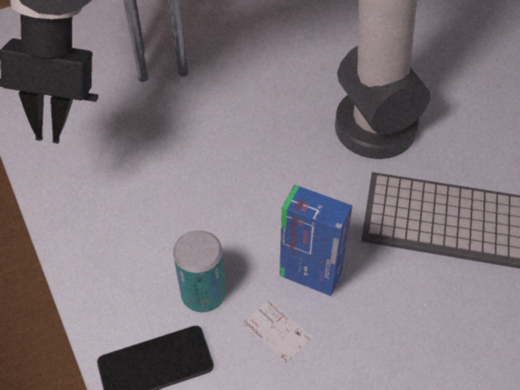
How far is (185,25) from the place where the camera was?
1.438m

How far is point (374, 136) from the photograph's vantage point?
122.7cm

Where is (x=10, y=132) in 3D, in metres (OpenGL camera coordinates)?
(-0.425, 0.106, -1.282)

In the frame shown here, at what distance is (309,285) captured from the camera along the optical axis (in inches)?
43.12

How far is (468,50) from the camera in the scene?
4.573ft

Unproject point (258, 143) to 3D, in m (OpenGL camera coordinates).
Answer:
(-0.002, 0.087, -1.265)

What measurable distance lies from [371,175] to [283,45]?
0.346 metres

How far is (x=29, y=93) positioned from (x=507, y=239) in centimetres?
71.4

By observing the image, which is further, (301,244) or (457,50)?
(457,50)

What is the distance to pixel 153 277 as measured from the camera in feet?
3.655

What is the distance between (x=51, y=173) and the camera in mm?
1230

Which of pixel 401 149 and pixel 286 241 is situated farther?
pixel 401 149

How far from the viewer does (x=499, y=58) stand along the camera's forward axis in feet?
4.534

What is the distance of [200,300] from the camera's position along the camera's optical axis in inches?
41.12

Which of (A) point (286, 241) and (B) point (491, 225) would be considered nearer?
(A) point (286, 241)

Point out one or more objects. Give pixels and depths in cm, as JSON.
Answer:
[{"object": "can", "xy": [200, 270], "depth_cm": 98.3}, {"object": "keyboard", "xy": [443, 219], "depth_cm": 115.1}]

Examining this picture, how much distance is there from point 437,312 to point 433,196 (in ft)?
0.640

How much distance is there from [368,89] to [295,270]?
11.94 inches
